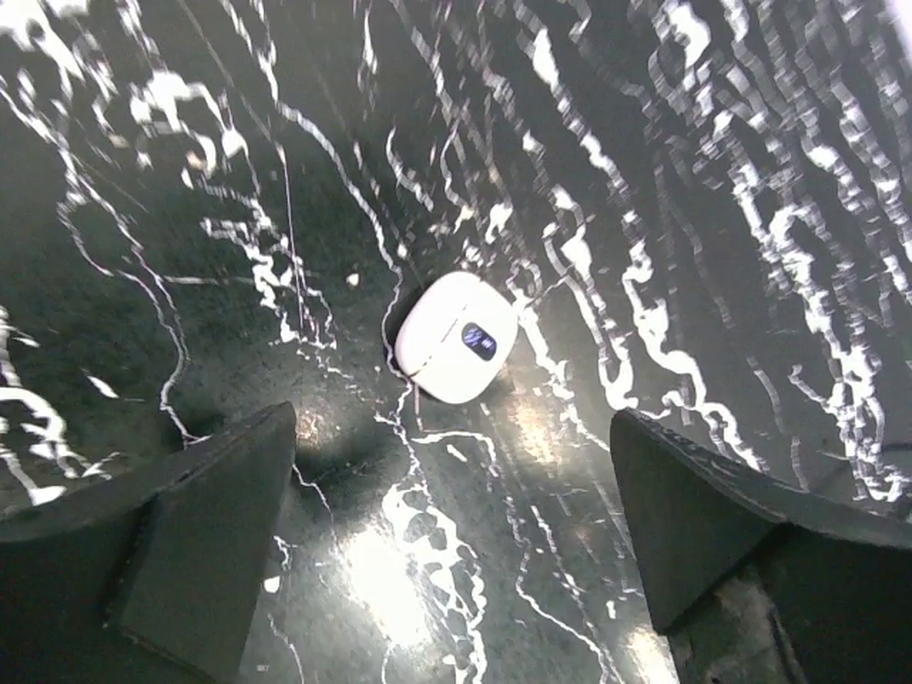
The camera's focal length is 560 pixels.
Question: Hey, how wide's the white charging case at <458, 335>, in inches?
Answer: 1.8 in

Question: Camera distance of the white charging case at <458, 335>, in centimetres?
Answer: 23.3 cm

